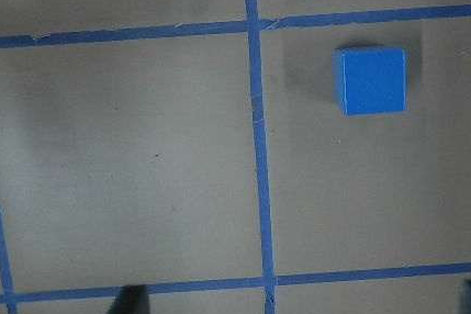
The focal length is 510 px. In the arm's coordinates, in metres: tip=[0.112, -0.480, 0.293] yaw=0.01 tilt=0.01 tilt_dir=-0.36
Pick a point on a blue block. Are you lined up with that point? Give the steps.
Blue block: pixel (369, 74)
Where the gripper would land: (273, 136)
Gap right in the picture ≈ 0.075 m
Gap up in the picture ≈ 0.056 m
Picture right, in the arm's axes = (cos(yaw), sin(yaw)) = (cos(0.01), sin(0.01)) = (1.000, 0.010)
Picture up, in the arm's axes = (-sin(yaw), cos(yaw)) = (-0.010, 1.000)
Move = gap right × picture right + gap up × picture up = 0.075 × (1.000, 0.010) + 0.056 × (-0.010, 1.000) = (0.074, 0.057) m
Target = tip + move = (0.112, -0.480) + (0.074, 0.057) = (0.186, -0.423) m
Length of the move = √(0.074² + 0.057²) = 0.093 m
Lined up (within 0.02 m)? 0.093 ≥ 0.02, so no
